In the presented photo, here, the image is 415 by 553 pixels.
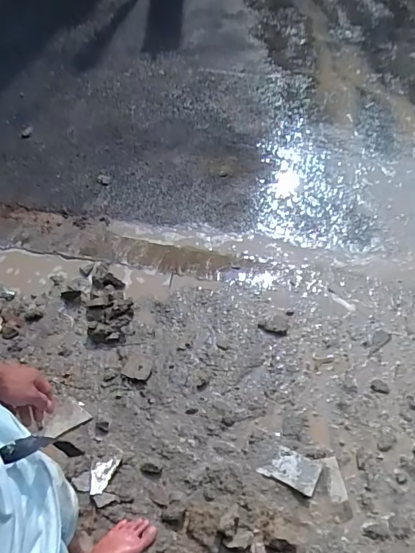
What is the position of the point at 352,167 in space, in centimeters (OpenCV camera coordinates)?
(73.0, -54.8, 215.9)

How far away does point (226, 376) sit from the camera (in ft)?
4.861

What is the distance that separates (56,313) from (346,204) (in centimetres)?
137.6

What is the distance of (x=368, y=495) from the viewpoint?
1270 millimetres

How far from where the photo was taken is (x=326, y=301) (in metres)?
1.695

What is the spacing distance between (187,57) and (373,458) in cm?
231.8

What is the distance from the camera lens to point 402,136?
88.04 inches

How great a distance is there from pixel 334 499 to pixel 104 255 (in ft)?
4.060

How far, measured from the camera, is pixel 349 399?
56.79 inches

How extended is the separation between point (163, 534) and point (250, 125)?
75.04 inches

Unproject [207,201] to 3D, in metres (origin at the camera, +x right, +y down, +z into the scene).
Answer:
(-0.002, -0.349, 1.984)

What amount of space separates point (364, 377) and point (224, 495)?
2.054 ft

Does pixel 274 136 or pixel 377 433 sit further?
pixel 274 136

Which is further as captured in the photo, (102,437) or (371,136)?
(371,136)

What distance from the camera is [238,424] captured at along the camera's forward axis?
4.528 feet

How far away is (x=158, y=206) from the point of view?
2002 mm

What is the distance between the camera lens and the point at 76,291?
1712 mm

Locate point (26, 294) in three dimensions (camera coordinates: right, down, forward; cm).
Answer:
(-72.4, 7.2, 172.0)

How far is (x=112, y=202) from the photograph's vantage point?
2014 millimetres

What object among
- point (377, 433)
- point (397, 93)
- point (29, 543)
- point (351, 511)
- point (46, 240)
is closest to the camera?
point (29, 543)

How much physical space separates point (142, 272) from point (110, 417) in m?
0.602

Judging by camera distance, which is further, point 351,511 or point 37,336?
point 37,336

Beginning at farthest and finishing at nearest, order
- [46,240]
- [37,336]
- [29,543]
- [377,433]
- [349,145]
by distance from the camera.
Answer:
[349,145], [46,240], [37,336], [377,433], [29,543]
